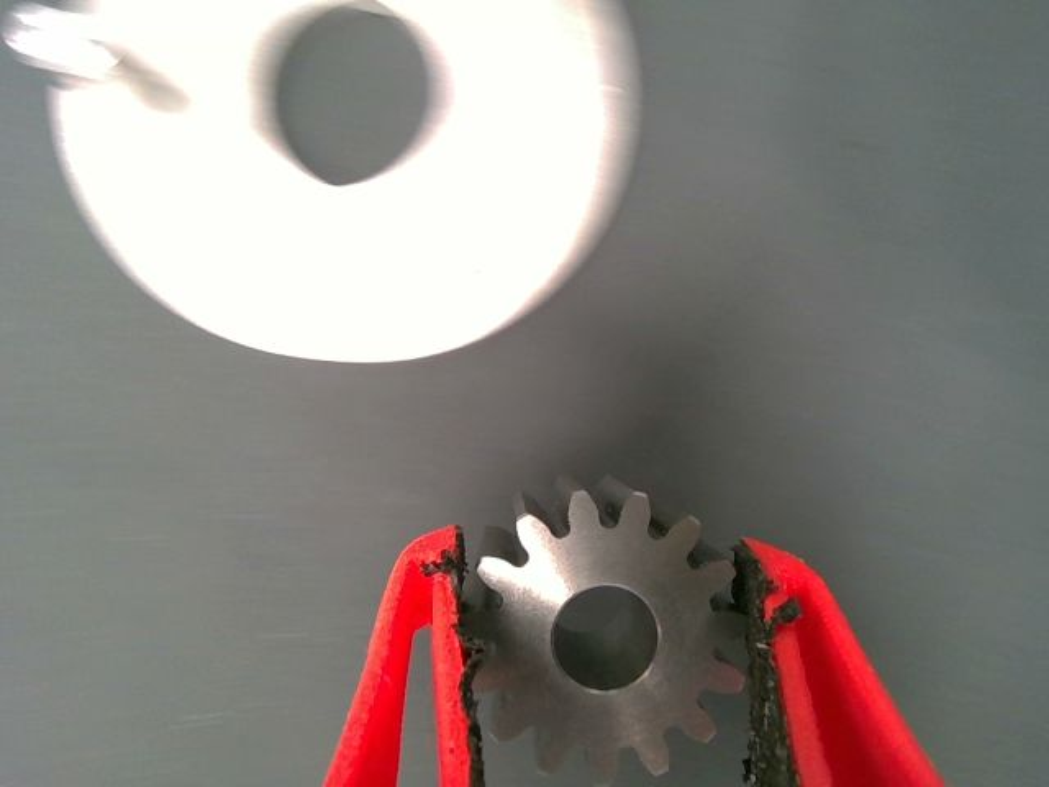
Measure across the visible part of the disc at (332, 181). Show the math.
True span: about 14.2 cm
Edge pixels: (69, 181), (617, 181)
Span in pixels = 617 - 69 = 548 px
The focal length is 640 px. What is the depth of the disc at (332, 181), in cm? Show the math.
Depth = focal length * true span / span in pixels = 640 * 14.2 / 548 = 16.6 cm
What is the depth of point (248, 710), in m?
0.162
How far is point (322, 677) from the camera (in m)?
0.163
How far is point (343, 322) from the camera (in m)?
0.162
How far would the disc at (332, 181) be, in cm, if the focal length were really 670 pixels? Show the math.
Depth = focal length * true span / span in pixels = 670 * 14.2 / 548 = 17.4 cm
